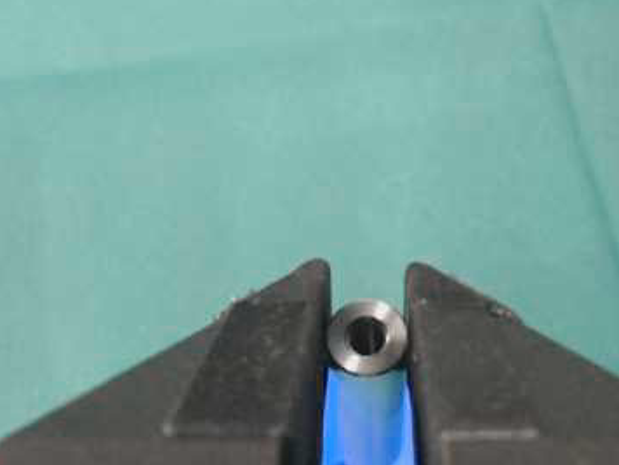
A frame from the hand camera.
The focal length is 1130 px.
Depth of the spot @ (x=369, y=340) from the viewer in cm? -> approximately 15.3 centimeters
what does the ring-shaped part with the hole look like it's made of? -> Shiny metal, probably steel
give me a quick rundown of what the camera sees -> Two dark gripper fingers come in from the bottom of the frame with a round silver part with a center hole between them. There's something bright blue just below that part. The background is a green-teal cloth-like surface with a few creases.
What's the distance to the spot at (x=266, y=126) from the camera position in cm? -> approximately 34.1 centimeters
What's the distance from my viewpoint to the spot at (x=44, y=58) in cm? -> approximately 36.2 centimeters
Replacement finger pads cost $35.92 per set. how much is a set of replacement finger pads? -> A set costs $35.92.
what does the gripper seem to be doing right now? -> It seems to be gripping or closing on a small round part with a hole in it.
From the camera's point of view, which is nearer: the spot at (x=103, y=152) or the spot at (x=105, y=390)? -> the spot at (x=105, y=390)
